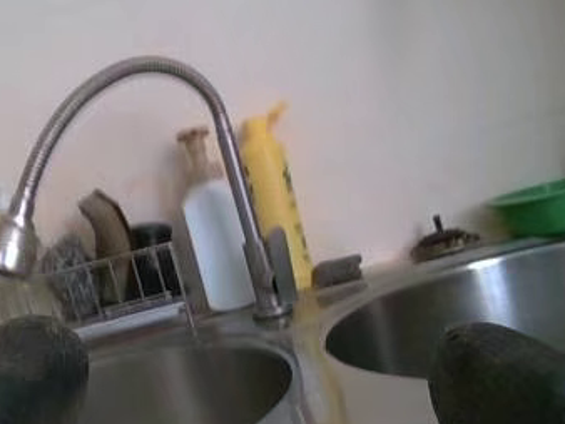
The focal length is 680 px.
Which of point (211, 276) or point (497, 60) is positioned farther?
point (497, 60)

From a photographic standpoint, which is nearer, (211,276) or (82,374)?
(82,374)

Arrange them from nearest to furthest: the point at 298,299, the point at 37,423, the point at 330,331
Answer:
the point at 37,423, the point at 330,331, the point at 298,299

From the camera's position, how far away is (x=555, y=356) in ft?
0.276

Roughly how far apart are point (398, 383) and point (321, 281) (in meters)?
0.347

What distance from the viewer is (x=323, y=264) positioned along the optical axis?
2.442 ft

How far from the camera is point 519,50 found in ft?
2.703

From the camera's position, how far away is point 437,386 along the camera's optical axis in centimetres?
10.5

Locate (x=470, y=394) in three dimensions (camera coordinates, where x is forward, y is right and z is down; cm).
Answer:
(9.4, 2.6, 2.5)

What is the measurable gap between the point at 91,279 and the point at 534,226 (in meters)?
0.452

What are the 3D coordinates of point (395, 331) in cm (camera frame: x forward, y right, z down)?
(62.5, 10.2, 11.0)

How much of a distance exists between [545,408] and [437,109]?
0.753 m

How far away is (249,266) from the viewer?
64.5 cm

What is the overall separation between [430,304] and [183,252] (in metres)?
0.259

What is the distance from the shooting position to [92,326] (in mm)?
659

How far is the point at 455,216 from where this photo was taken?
0.800 meters

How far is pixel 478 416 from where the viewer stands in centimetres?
9.1

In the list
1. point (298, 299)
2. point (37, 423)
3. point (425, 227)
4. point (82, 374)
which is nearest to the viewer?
point (37, 423)

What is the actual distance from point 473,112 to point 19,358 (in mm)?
783

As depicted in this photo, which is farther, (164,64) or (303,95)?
(303,95)

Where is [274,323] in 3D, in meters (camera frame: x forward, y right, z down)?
(0.615, -0.007, 0.102)

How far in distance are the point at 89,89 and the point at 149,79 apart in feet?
0.623

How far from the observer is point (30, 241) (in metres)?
0.489
